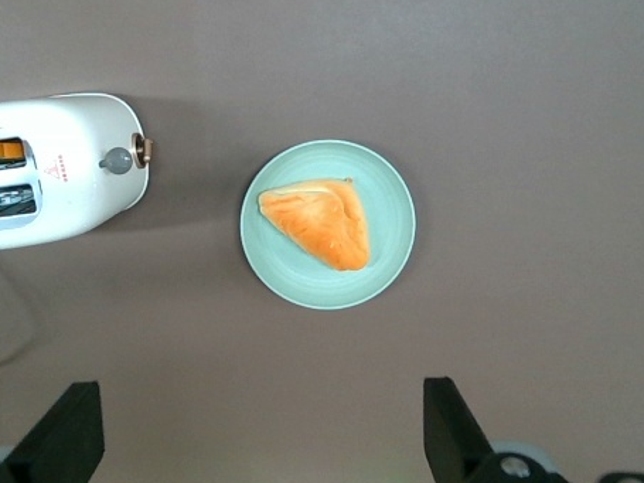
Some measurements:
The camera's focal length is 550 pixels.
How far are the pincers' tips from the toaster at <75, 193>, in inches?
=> ~14.8 inches
